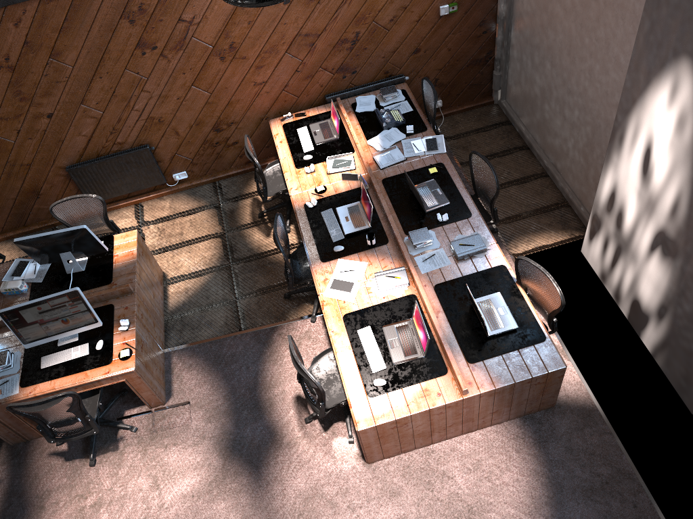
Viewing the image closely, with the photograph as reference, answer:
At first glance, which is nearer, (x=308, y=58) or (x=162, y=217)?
(x=308, y=58)

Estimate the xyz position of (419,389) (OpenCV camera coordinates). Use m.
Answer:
(0.58, 1.04, 4.79)

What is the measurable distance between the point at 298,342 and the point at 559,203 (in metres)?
3.32

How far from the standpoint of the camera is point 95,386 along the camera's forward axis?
537 cm

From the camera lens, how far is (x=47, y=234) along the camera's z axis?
5.71 meters

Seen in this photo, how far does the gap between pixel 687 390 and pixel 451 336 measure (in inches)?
78.0

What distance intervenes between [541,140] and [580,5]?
1869 mm

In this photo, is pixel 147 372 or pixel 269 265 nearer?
pixel 147 372

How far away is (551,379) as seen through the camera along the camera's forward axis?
484cm

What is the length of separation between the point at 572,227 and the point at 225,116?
13.8ft

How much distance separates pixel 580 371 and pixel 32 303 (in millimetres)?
4917

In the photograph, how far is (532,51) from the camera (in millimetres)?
6686

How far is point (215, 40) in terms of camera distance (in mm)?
6461

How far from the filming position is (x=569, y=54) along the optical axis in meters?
5.92

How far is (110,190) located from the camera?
7.46 m

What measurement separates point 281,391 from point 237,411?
0.46 metres

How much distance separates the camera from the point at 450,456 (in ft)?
16.9

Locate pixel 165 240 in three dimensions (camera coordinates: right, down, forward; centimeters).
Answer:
(-219, -23, 727)

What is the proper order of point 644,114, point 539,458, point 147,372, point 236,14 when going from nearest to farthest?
1. point 644,114
2. point 539,458
3. point 147,372
4. point 236,14

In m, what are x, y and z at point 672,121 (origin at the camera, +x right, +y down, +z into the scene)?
(2.26, -0.95, 4.16)

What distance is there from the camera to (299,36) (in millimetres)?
6662

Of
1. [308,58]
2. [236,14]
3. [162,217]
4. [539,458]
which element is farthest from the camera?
[162,217]
